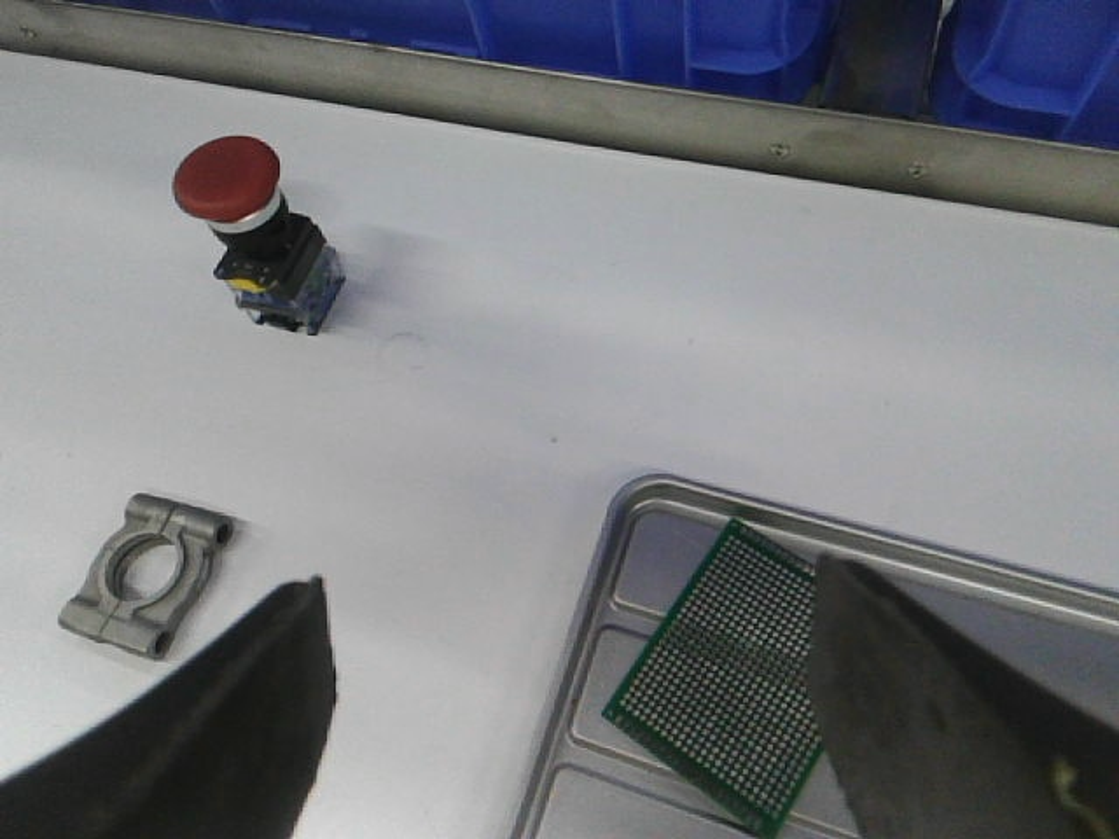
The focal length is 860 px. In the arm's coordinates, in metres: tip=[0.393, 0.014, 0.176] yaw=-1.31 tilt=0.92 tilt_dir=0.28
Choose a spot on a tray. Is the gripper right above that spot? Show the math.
Tray: at (597, 785)
Going straight down, the gripper lands at: (596, 803)
Gap right in the picture: about 0.000 m
Gap up in the picture: about 0.005 m
Picture right, in the arm's axes = (cos(yaw), sin(yaw)) = (cos(-1.31), sin(-1.31)) = (0.258, -0.966)
Picture up, in the arm's axes = (-sin(yaw), cos(yaw)) = (0.966, 0.258)
Move = gap right * picture right + gap up * picture up = 0.000 * (0.258, -0.966) + 0.005 * (0.966, 0.258) = (0.005, 0.001) m
Goal = tip + move = (0.393, 0.014) + (0.005, 0.001) = (0.398, 0.015) m
Distance to move = sqrt(0.005^2 + 0.001^2) = 0.005 m
Lined up (within 0.02 m)? 0.005 < 0.02, so yes
